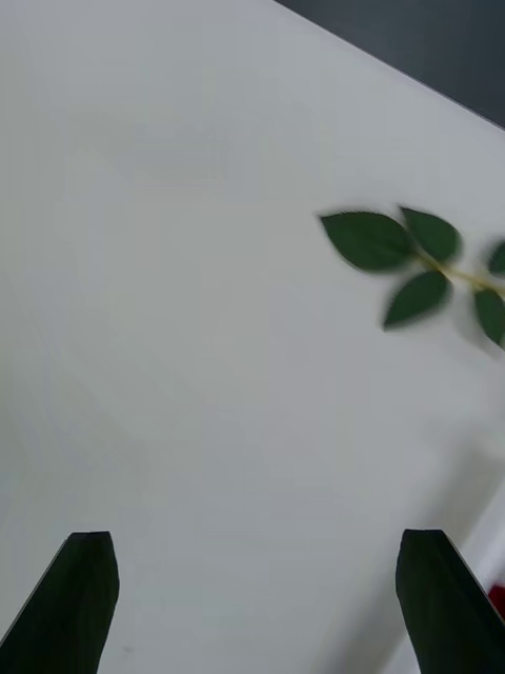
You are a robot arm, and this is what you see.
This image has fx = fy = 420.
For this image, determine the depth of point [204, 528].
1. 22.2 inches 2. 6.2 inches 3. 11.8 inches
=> 3. 11.8 inches
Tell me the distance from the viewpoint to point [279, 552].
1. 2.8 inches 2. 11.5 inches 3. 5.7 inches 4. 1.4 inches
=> 2. 11.5 inches
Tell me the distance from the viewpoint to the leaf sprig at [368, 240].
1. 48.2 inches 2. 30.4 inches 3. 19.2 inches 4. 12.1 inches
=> 4. 12.1 inches
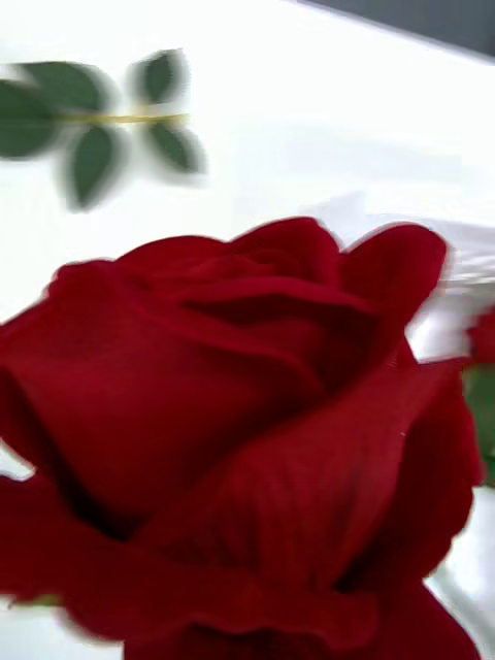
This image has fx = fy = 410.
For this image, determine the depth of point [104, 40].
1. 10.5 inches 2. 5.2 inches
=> 1. 10.5 inches
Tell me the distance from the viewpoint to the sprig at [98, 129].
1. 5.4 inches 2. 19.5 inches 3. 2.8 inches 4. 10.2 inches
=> 4. 10.2 inches
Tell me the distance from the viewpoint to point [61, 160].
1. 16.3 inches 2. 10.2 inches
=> 2. 10.2 inches
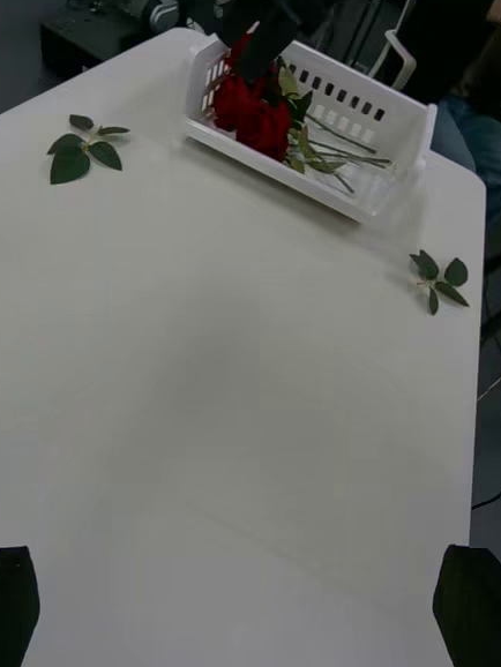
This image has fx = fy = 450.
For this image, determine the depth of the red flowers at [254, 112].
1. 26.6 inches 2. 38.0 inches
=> 1. 26.6 inches
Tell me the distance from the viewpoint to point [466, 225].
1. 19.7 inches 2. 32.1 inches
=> 2. 32.1 inches
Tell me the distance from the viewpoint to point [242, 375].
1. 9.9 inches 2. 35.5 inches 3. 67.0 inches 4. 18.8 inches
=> 4. 18.8 inches
